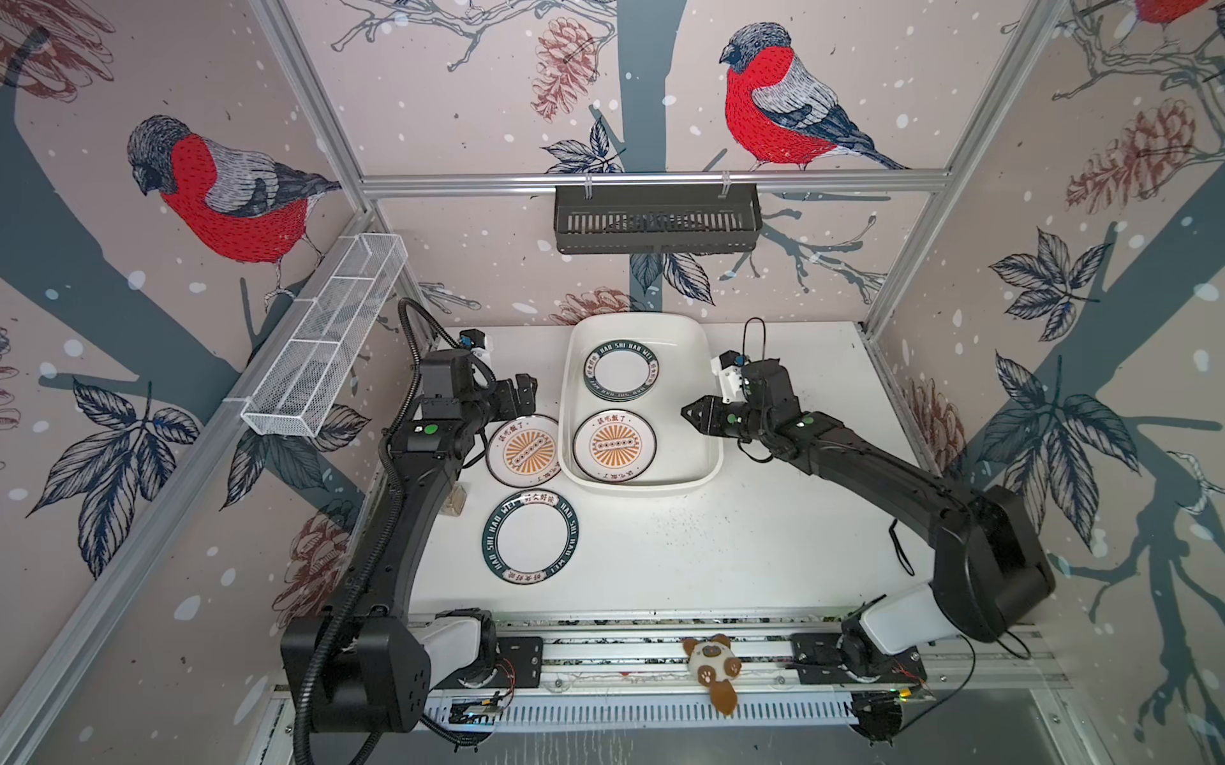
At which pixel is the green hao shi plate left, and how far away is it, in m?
(530, 537), 0.876 m
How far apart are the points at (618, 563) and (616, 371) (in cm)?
44.0
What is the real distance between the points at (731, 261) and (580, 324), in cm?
39.9
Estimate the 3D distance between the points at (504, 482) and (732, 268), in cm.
72.9
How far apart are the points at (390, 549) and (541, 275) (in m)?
0.81
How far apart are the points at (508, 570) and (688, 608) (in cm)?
32.7
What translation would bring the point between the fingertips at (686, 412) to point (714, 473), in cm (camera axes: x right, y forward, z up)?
5.4, 1.0, -11.5
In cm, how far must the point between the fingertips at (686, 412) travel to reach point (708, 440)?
15.4
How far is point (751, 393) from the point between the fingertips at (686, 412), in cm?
19.0
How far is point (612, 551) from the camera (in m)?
0.86
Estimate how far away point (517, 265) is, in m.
1.13
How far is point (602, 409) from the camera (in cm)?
104.9
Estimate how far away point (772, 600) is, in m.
0.81
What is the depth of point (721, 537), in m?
0.89
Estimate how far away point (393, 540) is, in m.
0.45
